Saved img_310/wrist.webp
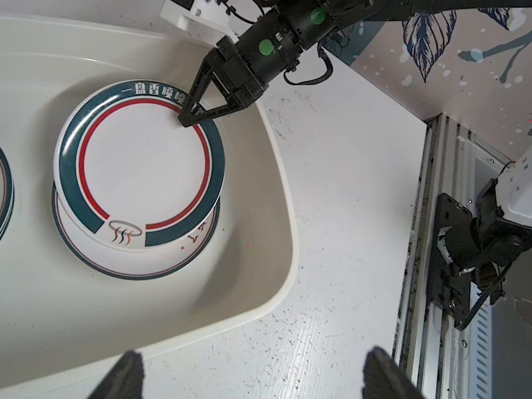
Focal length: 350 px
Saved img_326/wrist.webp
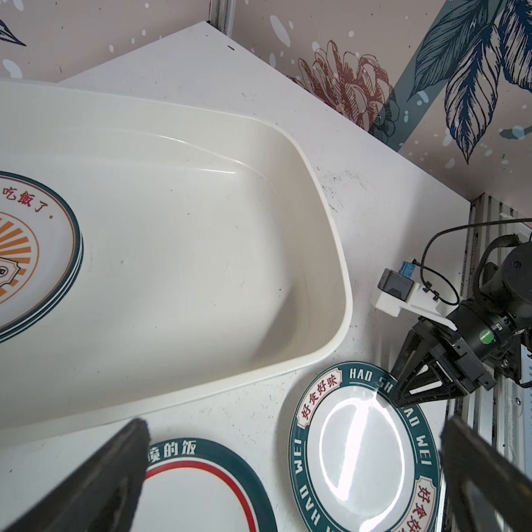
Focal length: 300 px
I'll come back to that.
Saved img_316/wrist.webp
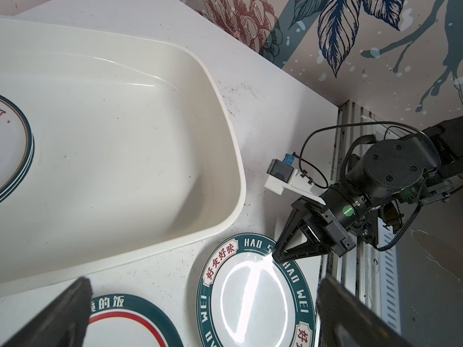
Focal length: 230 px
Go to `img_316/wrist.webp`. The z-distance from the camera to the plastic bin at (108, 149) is 37 cm.
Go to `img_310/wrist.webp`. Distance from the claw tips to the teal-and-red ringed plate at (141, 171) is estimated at 35 cm.
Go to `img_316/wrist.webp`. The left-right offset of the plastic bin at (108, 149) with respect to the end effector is 15 cm to the left.
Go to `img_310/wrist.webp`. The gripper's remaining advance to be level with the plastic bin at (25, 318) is 17 cm.
